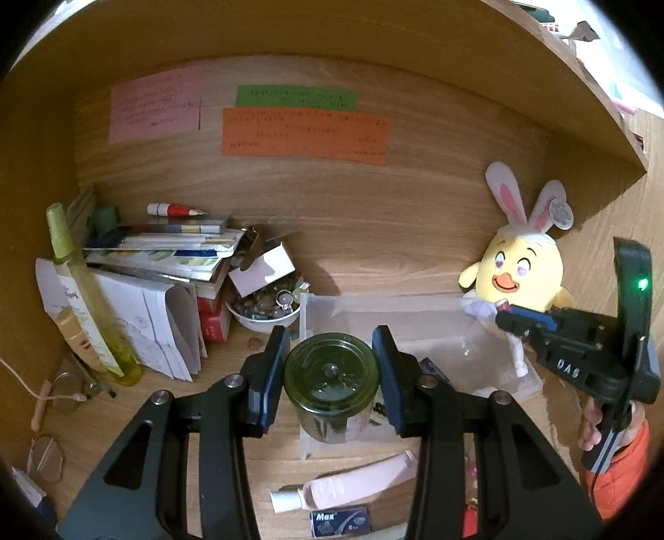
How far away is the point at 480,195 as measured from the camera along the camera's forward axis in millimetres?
349

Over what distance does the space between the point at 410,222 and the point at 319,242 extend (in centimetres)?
13.8

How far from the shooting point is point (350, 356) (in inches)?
3.93

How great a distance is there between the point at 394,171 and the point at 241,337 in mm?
300

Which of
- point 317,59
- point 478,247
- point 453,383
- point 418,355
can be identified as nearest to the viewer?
point 317,59

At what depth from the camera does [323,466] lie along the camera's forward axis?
188 mm

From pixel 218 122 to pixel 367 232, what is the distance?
0.822ft

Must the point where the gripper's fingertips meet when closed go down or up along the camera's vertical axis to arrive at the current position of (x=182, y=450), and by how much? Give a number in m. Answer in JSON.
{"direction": "down", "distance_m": 0.022}

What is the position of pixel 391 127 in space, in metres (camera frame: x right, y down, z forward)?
(0.077, -0.179, 0.283)

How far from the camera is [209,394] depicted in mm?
66

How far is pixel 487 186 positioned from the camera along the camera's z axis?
1.116ft

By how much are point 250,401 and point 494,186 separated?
1.356ft

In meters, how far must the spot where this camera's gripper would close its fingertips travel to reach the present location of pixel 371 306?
0.174

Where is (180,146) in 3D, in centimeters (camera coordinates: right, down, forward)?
(-19.1, -15.3, 25.3)

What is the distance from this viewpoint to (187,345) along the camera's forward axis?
0.232 meters

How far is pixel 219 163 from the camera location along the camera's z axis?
0.908ft

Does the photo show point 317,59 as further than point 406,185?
No

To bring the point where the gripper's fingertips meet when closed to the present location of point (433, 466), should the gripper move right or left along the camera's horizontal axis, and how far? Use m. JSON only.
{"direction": "right", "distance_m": 0.024}

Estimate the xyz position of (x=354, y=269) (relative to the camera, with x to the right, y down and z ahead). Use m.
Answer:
(0.035, 0.001, 0.389)

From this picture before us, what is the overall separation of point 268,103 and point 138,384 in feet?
1.215

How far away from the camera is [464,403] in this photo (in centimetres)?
6.7

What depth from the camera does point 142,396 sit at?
0.206 m

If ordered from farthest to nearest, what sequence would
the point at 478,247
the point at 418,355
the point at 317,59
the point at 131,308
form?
the point at 478,247, the point at 418,355, the point at 317,59, the point at 131,308

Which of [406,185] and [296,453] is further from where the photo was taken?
[406,185]

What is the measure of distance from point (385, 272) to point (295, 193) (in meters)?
0.188

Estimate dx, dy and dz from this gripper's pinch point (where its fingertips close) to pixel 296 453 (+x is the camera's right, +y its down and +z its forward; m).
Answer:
(-0.034, 0.143, 0.067)

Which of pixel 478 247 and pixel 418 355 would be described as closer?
pixel 418 355
